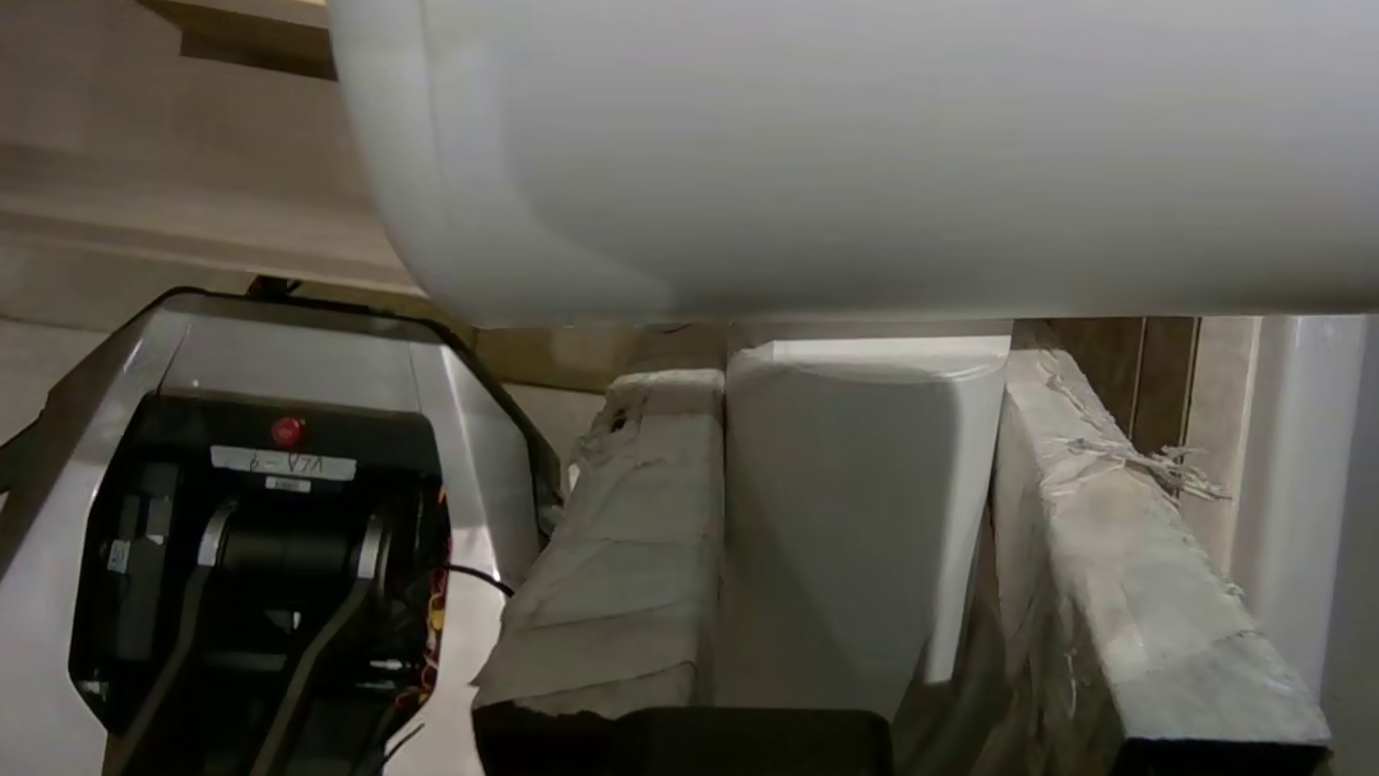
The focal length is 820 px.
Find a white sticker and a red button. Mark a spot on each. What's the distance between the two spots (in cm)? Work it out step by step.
White sticker: pixel (230, 457), depth ~ 71.2 cm
Red button: pixel (286, 429), depth ~ 71.1 cm
Offset in the image plane ~ 5.7 cm
Depth offset = 71.2 - 71.1 = 0.1 cm
Total distance = sqrt(offset in the image plane**2 + depth offset**2) = sqrt(5.7**2 + 0.1**2) = 5.7 cm
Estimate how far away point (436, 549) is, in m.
0.777
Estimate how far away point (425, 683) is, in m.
0.780
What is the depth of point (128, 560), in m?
0.719
